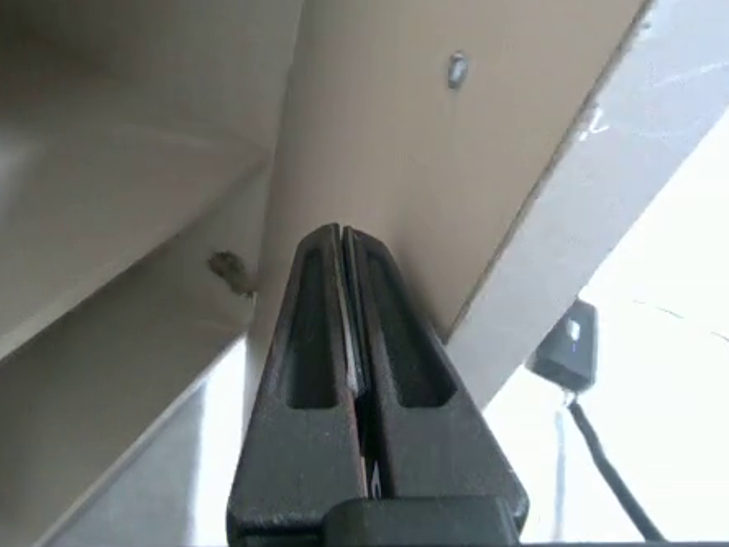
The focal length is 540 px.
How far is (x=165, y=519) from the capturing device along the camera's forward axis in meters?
0.656

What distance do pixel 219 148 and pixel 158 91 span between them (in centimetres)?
9.2

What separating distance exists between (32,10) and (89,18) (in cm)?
8.9

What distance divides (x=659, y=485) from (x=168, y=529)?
0.726m

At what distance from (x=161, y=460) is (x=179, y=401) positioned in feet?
0.442

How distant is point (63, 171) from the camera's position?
438mm

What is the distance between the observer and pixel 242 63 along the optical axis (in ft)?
1.538

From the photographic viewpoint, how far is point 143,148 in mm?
489

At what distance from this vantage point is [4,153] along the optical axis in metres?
0.430

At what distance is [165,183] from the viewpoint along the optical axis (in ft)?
1.530

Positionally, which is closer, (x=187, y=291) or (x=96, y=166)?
(x=96, y=166)

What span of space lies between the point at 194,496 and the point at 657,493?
689mm

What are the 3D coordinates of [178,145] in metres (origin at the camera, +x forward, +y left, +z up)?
(0.506, 0.183, 0.126)

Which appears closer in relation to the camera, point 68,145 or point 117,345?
point 68,145

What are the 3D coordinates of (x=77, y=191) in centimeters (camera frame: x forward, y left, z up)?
(42.8, 24.3, 7.0)

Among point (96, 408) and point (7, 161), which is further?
point (96, 408)

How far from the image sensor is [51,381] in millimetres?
583

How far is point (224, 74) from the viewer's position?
0.484 m

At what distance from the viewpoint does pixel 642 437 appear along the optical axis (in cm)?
88.6

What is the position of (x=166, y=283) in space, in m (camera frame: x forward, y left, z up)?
(0.712, 0.274, -0.014)

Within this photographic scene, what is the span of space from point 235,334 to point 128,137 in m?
0.315
